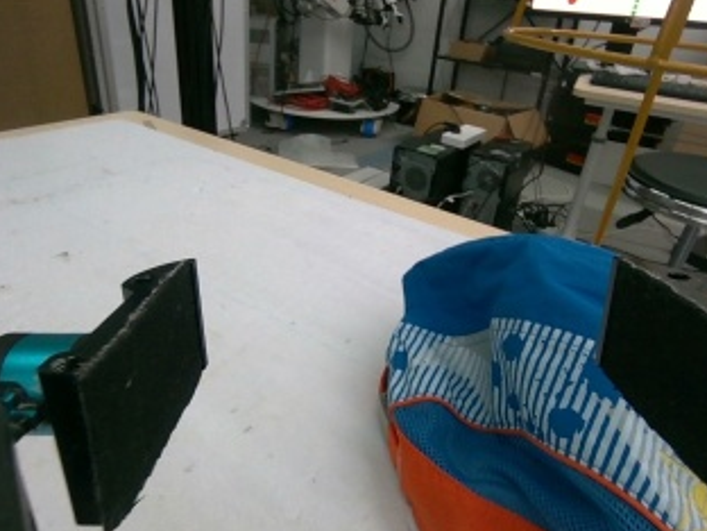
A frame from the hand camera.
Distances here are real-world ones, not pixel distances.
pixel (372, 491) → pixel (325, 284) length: 6.7 in.
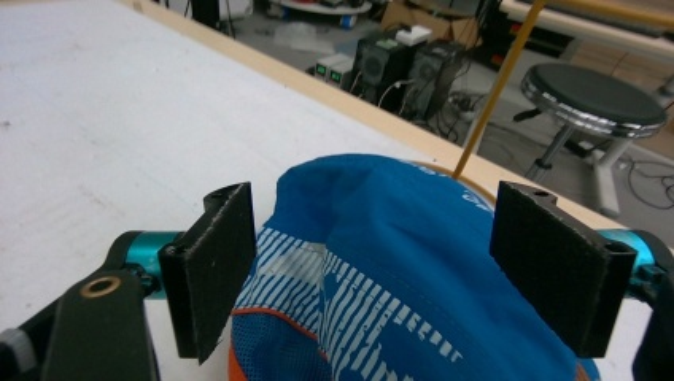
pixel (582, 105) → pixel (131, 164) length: 34.4 in.
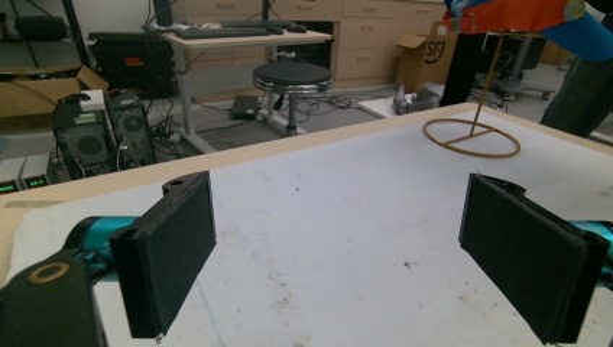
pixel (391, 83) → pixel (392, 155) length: 117.4 in.
